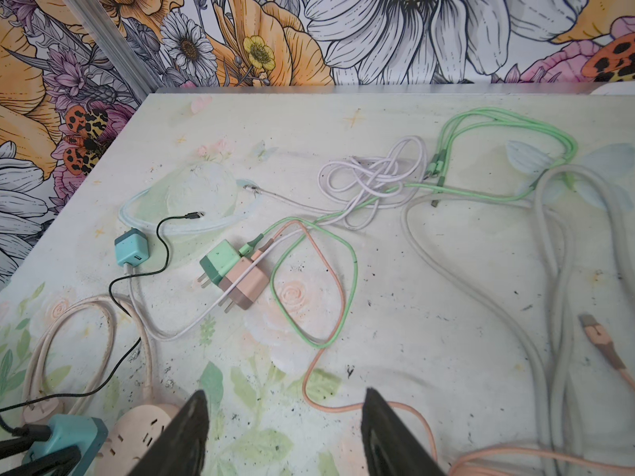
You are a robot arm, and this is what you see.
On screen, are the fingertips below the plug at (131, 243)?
yes
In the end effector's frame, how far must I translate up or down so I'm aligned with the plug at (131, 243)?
8.0 centimetres down
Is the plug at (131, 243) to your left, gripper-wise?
yes
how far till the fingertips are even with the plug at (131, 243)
about 29.9 centimetres
